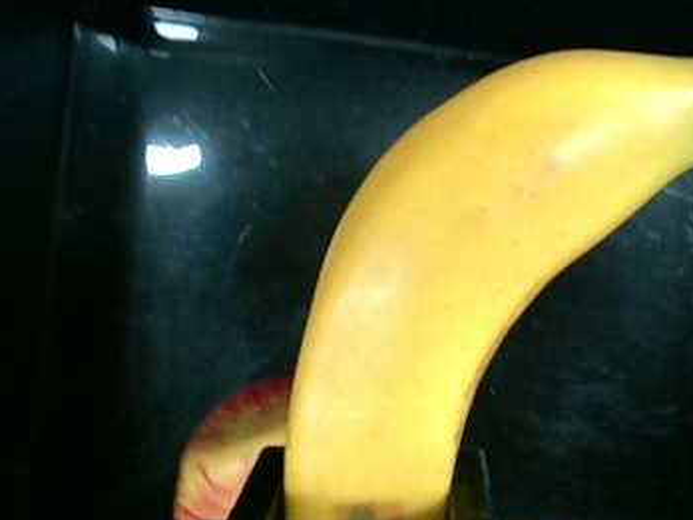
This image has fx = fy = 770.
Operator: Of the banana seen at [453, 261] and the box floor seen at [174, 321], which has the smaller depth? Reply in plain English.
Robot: In this photo, of the banana seen at [453, 261] and the box floor seen at [174, 321], the one closer to the camera is the banana.
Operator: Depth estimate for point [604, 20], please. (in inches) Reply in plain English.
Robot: From the viewpoint of this photo, point [604, 20] is 8.5 inches away.
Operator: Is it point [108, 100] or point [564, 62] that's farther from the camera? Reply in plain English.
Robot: Ranking point [108, 100] and point [564, 62] by depth, the farther comes out as point [108, 100].
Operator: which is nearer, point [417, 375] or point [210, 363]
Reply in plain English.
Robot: Checking point [417, 375] against point [210, 363], the one with less depth is point [417, 375].
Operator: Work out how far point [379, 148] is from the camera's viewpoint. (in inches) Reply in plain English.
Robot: Point [379, 148] sits 11.4 inches from the camera.
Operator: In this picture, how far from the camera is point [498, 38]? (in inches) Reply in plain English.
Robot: Point [498, 38] is at a depth of 10.2 inches.
